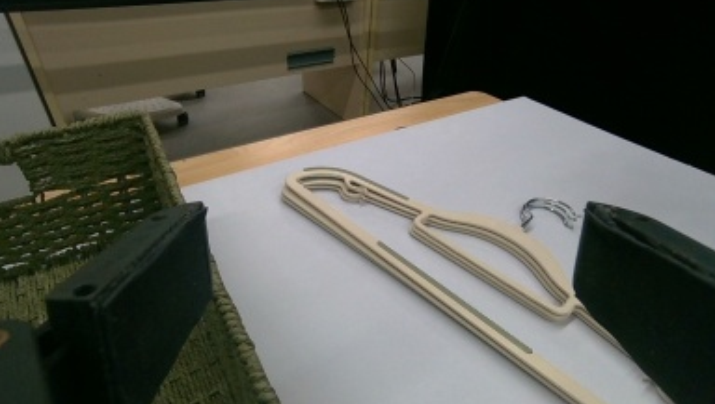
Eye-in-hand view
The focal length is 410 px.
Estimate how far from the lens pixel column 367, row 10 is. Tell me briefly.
Seen from the camera, pixel column 367, row 10 lies at a depth of 1.620 meters.
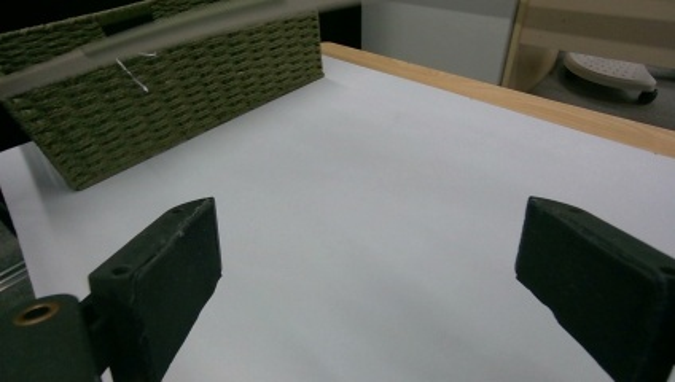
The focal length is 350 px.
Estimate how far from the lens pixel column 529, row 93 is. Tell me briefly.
Seen from the camera, pixel column 529, row 93 lies at a depth of 1.671 meters.
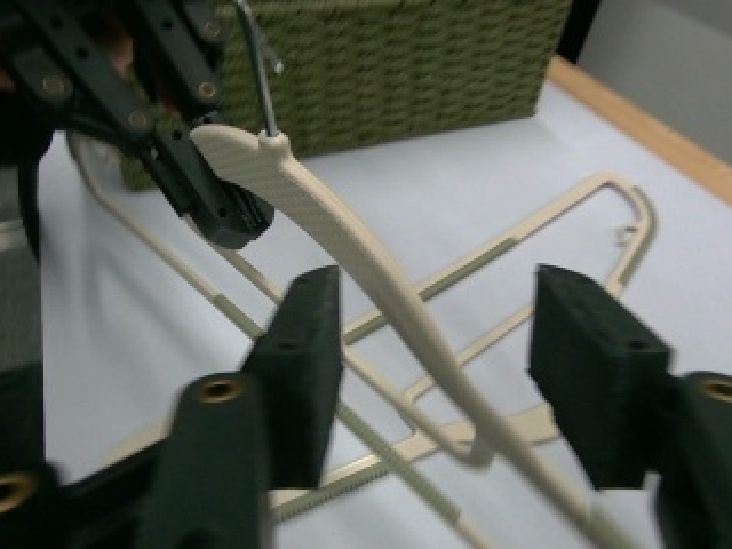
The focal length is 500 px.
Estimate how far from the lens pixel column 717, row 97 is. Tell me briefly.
Seen from the camera, pixel column 717, row 97 lies at a depth of 1.289 meters.
